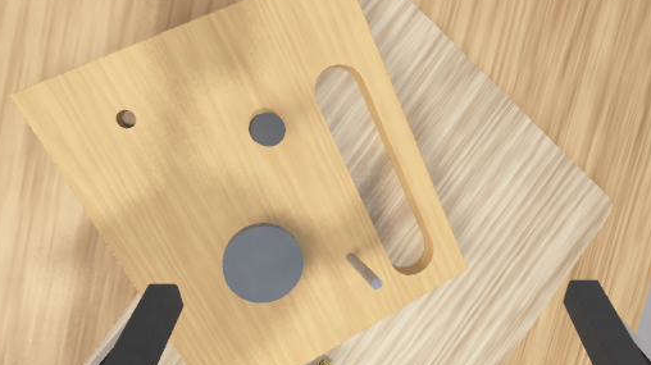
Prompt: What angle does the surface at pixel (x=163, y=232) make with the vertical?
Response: 90 degrees

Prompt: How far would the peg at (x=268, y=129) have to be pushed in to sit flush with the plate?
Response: 0.020 meters

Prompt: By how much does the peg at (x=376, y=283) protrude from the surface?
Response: 0.050 meters

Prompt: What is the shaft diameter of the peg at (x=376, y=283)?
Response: 0.006 meters

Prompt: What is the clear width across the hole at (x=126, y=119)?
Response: 0.009 meters

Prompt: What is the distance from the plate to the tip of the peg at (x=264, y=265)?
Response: 0.009 meters

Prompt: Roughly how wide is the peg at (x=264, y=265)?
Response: 0.043 meters

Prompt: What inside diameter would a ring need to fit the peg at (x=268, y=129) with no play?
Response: 0.017 meters

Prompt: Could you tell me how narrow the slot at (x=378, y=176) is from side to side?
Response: 0.030 meters

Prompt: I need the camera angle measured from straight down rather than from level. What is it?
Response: 14 degrees

